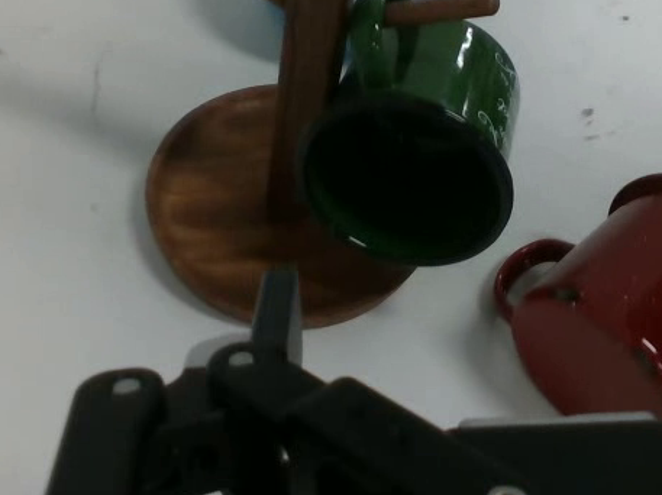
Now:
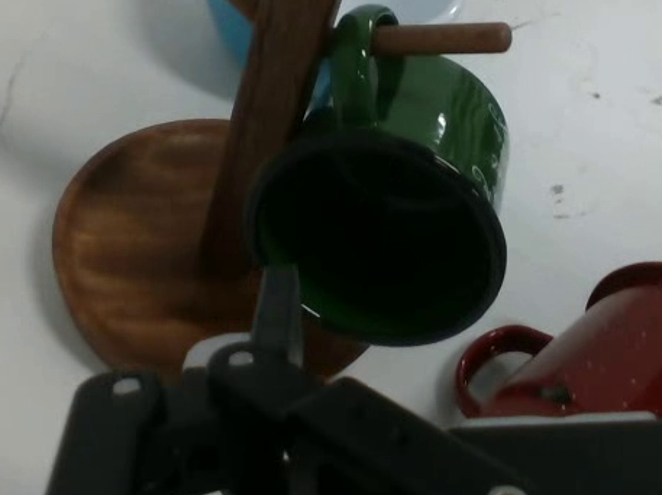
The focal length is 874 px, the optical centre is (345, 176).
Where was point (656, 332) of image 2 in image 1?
[659, 235]
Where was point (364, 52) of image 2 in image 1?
[377, 27]
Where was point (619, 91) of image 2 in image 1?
[647, 11]
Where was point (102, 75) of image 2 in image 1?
[171, 55]
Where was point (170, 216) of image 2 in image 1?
[239, 173]
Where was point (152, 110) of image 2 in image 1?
[217, 81]
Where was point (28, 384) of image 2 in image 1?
[141, 320]
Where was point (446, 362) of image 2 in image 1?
[486, 276]
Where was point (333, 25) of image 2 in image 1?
[350, 6]
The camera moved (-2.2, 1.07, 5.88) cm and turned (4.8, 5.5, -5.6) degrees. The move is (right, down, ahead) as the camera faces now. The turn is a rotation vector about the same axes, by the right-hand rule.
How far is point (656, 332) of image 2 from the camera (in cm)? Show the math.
Match in image 1: (659, 235)
Lens distortion: small
Without the rotation = (659, 235) rotated by (-4.8, -5.5, 5.6) degrees = (559, 332)
Disparity in x = 559 - 656 = -97 px
Pixels from centre = 559 - 345 = 214 px
Depth = (focal length * move right - pixels from centre * move ahead) / disparity = (874 * (-2.2) - 214 * 5.88) / (-97) = (-1922.8 - 1258.32) / (-97) = -3181.12 / (-97) = 32.8 cm
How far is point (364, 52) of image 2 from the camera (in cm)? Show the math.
Match in image 1: (377, 27)
Lens distortion: small
Without the rotation = (377, 27) rotated by (-4.8, -5.5, 5.6) degrees = (304, 101)
Disparity in x = 304 - 364 = -60 px
Pixels from centre = 304 - 345 = -41 px
Depth = (focal length * move right - pixels from centre * move ahead) / disparity = (874 * (-2.2) - (-41) * 5.88) / (-60) = (-1922.8 - (-241.08)) / (-60) = -1681.72 / (-60) = 28.0 cm
